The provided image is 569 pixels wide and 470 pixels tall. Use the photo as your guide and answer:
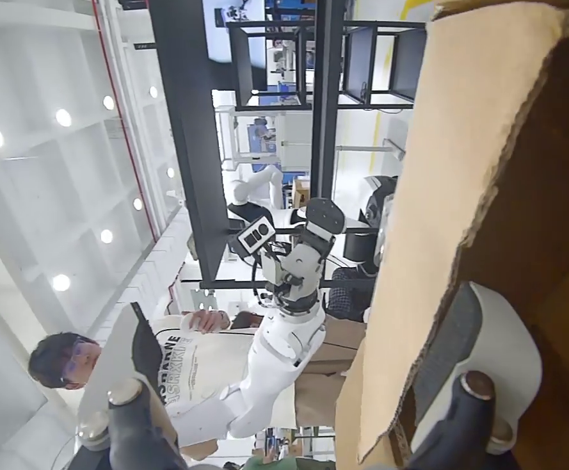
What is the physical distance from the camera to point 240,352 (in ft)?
2.796

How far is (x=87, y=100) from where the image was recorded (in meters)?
4.518

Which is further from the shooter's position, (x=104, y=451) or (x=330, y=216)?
(x=330, y=216)

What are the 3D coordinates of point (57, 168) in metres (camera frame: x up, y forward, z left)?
(0.781, 3.995, 2.764)

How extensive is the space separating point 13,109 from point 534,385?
15.504 ft

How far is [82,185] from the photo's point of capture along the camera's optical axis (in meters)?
4.343

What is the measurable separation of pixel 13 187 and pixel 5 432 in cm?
253.1

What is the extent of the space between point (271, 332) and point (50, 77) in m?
4.878

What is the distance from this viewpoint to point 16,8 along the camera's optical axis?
3.422m

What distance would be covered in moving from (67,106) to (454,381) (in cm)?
527.0

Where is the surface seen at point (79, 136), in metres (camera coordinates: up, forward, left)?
(1.270, 4.344, 2.697)

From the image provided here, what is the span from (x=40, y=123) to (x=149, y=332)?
15.808ft

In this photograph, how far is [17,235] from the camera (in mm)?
3400

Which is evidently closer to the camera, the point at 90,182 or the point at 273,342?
the point at 273,342

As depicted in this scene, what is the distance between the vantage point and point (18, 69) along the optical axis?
355.1 centimetres

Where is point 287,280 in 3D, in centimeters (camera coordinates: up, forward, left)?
(-6.6, 41.2, -0.2)

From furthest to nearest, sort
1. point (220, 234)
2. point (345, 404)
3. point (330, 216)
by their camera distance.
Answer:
1. point (220, 234)
2. point (330, 216)
3. point (345, 404)

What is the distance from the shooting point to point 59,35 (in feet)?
13.342

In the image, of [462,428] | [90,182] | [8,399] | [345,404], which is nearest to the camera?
[462,428]

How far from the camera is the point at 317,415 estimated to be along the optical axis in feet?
2.605

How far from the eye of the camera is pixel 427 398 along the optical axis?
7.6 cm

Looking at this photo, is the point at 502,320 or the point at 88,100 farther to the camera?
the point at 88,100

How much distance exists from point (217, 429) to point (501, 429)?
0.661 metres
